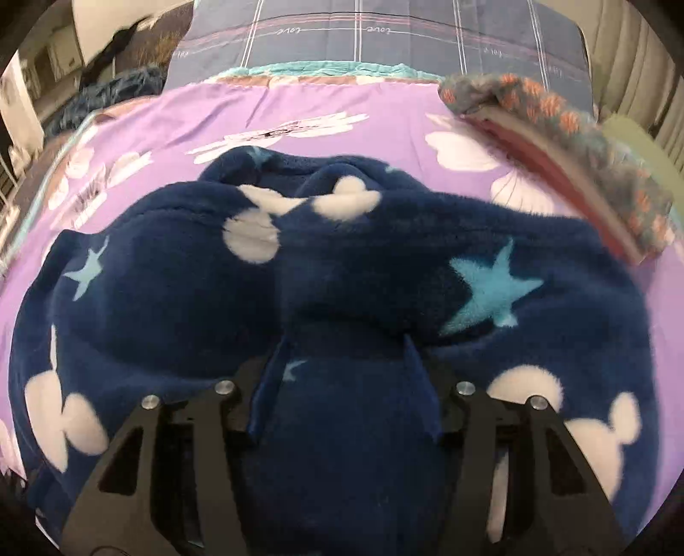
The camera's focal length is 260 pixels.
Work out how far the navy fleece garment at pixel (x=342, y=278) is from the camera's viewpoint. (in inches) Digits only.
4.1
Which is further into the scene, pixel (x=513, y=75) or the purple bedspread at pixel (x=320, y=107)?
purple bedspread at pixel (x=320, y=107)
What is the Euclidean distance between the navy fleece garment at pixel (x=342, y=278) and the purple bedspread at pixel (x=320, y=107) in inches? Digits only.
17.5
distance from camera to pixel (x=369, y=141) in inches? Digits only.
8.5
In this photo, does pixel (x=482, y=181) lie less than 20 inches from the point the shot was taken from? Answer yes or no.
yes
